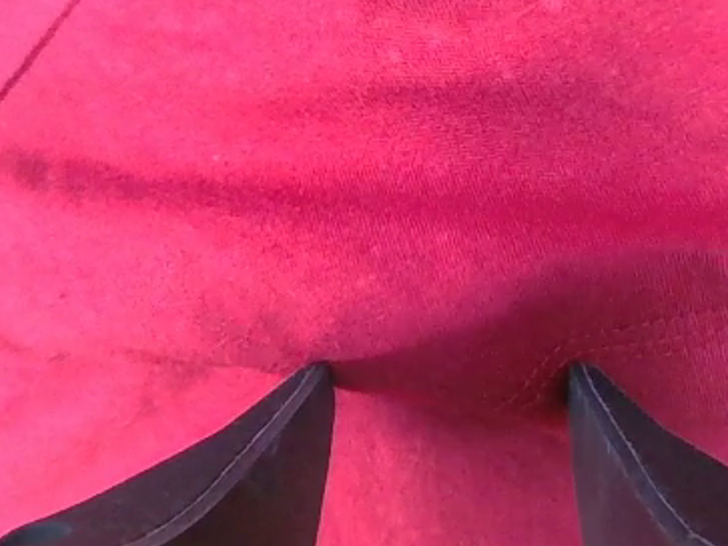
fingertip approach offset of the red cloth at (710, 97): 0.025 m.
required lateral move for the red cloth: Right.
